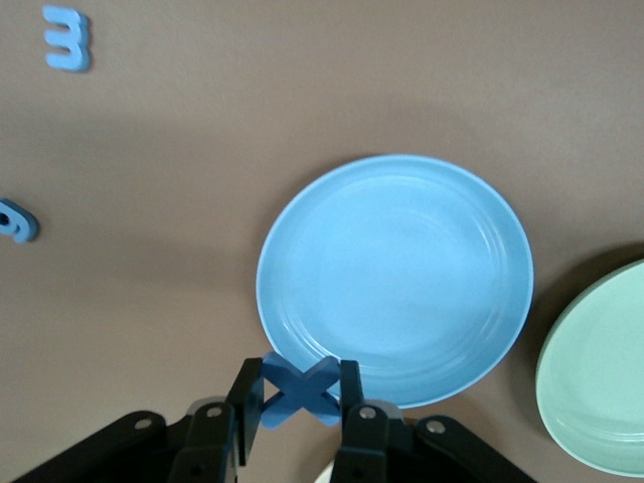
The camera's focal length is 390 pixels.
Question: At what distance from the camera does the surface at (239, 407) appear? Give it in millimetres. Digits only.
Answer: 123

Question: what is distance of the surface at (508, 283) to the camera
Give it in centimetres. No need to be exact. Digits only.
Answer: 28

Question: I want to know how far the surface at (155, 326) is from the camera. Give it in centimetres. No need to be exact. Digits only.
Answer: 32

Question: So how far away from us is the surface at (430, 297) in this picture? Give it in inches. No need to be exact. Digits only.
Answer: 12

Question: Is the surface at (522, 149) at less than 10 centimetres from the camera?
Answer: No

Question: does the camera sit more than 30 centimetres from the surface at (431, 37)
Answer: No

